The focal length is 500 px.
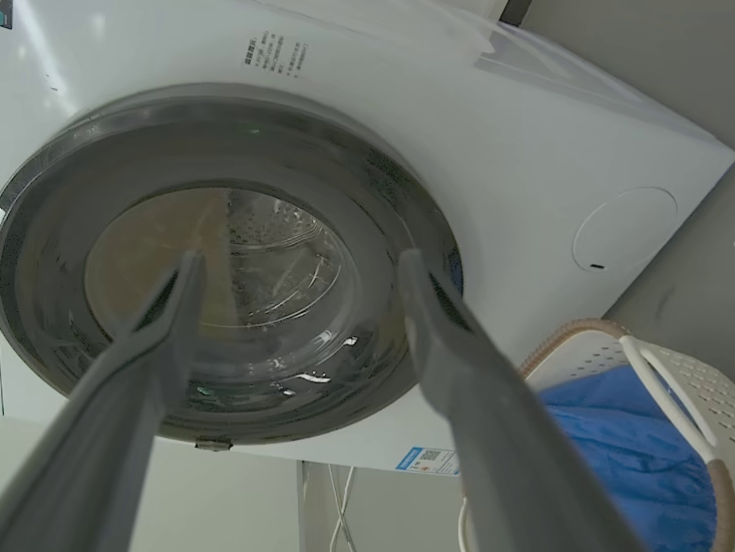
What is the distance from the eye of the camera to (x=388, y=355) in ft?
1.930

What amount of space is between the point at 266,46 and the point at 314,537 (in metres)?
1.430

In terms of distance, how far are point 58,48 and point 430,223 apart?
0.344 meters

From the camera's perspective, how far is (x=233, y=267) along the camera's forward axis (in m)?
0.564

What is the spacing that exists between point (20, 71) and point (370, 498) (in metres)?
1.184

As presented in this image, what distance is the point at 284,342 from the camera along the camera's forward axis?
65.5 cm

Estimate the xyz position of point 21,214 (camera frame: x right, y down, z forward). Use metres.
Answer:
(-0.300, -0.053, 0.390)

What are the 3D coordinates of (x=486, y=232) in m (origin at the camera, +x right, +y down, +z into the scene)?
(0.122, -0.047, 0.536)

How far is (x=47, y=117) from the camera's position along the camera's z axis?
380mm

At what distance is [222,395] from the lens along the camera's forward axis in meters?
0.641

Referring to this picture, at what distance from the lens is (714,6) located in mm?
615

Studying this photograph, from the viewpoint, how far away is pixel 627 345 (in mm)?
456

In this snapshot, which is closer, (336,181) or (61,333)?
(336,181)

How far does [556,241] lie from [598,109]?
14.6 cm

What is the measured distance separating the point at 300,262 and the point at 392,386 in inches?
7.48

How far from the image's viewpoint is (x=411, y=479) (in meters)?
1.097

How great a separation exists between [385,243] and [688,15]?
1.686 feet

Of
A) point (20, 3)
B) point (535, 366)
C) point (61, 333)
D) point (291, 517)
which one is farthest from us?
point (291, 517)

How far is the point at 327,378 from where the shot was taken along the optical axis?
24.77 inches

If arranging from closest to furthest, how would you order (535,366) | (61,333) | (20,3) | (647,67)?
(20,3) → (61,333) → (535,366) → (647,67)

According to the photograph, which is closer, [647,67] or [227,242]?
[227,242]

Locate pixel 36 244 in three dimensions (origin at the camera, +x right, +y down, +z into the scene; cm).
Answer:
(-30.5, -2.8, 41.8)

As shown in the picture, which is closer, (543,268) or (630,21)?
(543,268)
